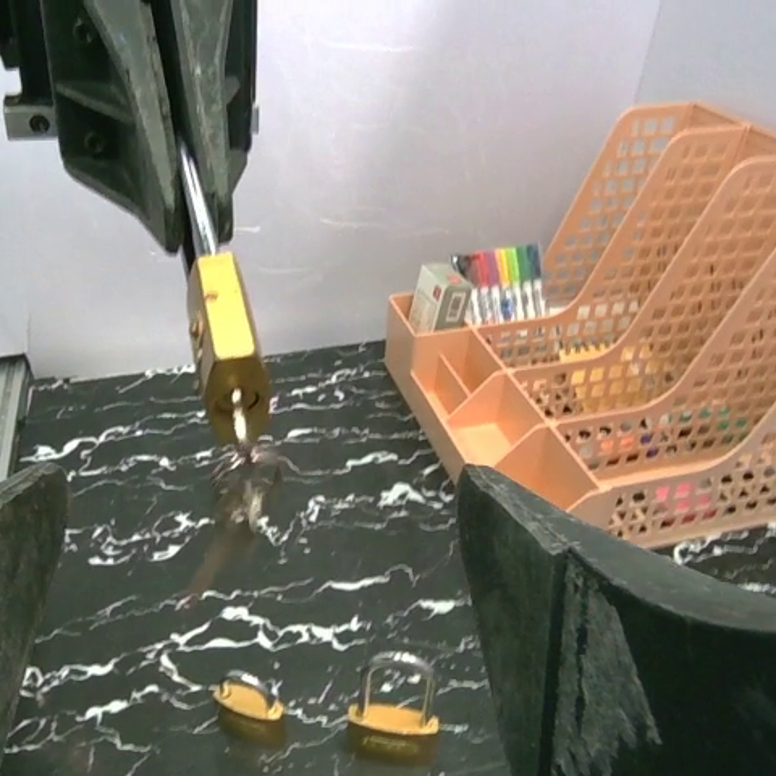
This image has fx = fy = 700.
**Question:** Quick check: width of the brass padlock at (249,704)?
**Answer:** approximately 1.9 inches

